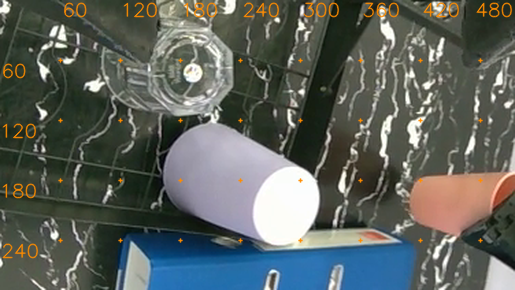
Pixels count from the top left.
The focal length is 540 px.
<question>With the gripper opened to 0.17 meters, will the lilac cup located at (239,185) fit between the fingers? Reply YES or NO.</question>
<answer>YES</answer>
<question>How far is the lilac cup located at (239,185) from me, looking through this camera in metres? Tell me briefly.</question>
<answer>0.395 meters, roughly.</answer>
